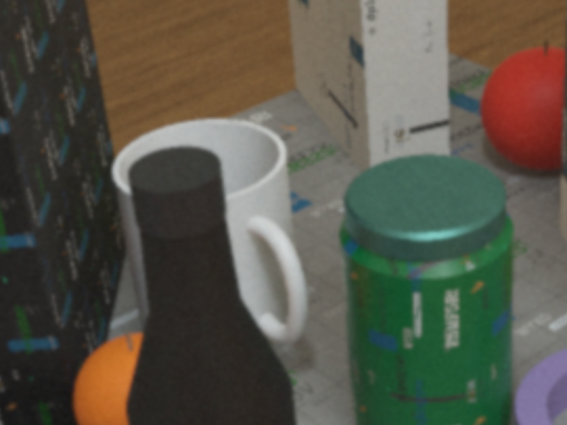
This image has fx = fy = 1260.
depth order the spot at (316,356) vs the jar @ (427,306) - farther: spot at (316,356)
extra depth of the spot at (298,319) over the spot at (396,275) (cm): 8.8
the spot at (396,275)–the spot at (19,3) distance (cm): 20.9
nearer item, the spot at (19,3) vs the spot at (206,233): spot at (206,233)
the spot at (74,359) observed depth (cm): 62.8
camera depth of the spot at (390,298) (cm): 55.5
